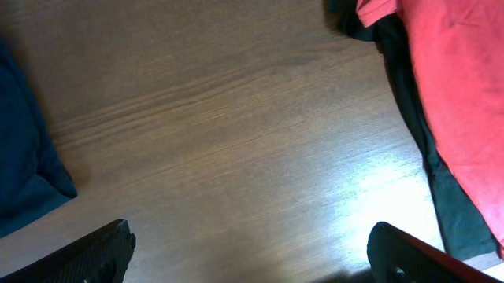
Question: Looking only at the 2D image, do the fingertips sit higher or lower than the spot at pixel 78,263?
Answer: Higher

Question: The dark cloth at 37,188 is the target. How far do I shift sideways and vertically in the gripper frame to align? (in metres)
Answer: Left 0.272m, then down 0.118m

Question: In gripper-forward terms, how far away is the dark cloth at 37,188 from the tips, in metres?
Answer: 0.195m

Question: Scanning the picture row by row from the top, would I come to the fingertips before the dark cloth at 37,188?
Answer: No

